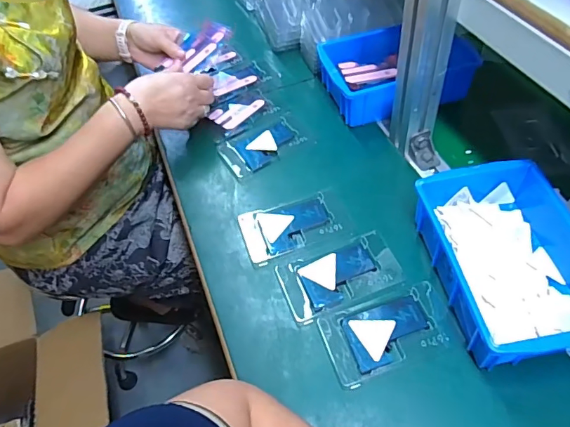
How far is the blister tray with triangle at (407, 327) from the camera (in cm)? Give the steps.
Edges: (328, 357), (444, 312)
True size ≈ 12.4 cm
Size in pixels = √((444 − 328)² + (357 − 312)²) = 124 px
Focal length ≈ 440 px
Distance = focal length × true size / size in pixels = 440 × 12.4 / 124 = 44.0 cm
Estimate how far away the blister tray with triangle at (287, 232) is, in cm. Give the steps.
Edges: (243, 242), (344, 205)
True size ≈ 12.8 cm
Size in pixels = √((344 − 243)² + (242 − 205)²) = 108 px
Distance = focal length × true size / size in pixels = 440 × 12.8 / 108 = 52.1 cm
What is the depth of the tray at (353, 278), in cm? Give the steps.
Edges: (284, 298), (392, 252)
True size ≈ 12.9 cm
Size in pixels = √((392 − 284)² + (298 − 252)²) = 117 px
Distance = focal length × true size / size in pixels = 440 × 12.9 / 117 = 48.5 cm
